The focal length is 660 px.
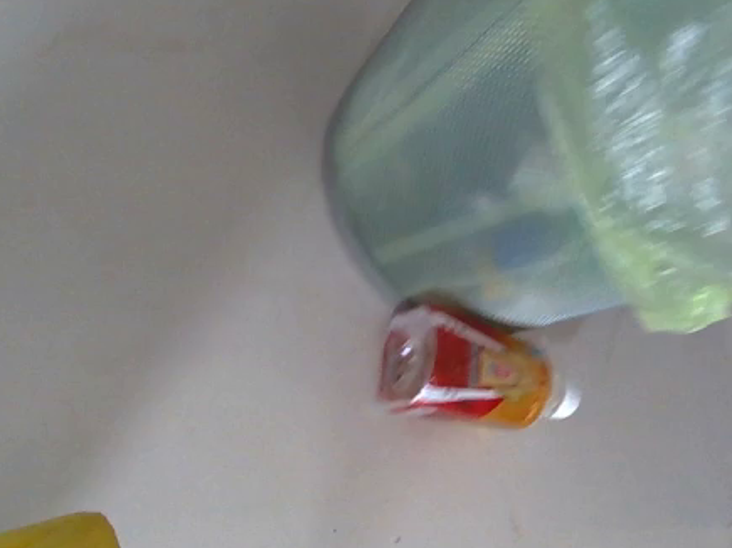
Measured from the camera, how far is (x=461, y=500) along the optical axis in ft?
1.321

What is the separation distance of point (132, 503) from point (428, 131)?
0.228 meters

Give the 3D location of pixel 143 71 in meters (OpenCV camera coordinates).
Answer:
(-0.125, -0.114, 0.389)

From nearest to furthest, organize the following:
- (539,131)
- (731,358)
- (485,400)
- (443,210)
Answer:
(539,131) < (443,210) < (485,400) < (731,358)

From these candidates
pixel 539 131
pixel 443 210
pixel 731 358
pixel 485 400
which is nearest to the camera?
pixel 539 131

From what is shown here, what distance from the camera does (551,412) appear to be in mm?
415

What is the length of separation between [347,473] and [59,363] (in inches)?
6.24

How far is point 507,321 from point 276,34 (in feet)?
0.787

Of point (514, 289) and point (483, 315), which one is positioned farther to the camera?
point (483, 315)

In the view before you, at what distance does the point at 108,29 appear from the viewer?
1.268ft

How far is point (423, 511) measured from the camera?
387 mm

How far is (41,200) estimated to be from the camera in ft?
1.115

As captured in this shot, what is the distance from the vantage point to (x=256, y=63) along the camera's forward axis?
0.430 metres

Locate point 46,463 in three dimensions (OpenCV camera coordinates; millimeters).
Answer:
(-142, 85, 304)

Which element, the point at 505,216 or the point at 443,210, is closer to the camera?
the point at 505,216

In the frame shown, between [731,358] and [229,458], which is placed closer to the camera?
[229,458]

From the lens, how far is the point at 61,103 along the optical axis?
0.360 metres

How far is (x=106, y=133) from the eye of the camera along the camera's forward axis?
367 millimetres

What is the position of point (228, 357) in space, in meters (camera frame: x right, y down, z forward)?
(-0.073, 0.045, 0.360)

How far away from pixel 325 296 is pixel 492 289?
3.99 inches

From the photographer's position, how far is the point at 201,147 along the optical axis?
391 millimetres

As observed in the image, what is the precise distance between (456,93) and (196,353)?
0.187 m

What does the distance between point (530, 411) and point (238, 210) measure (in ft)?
0.686
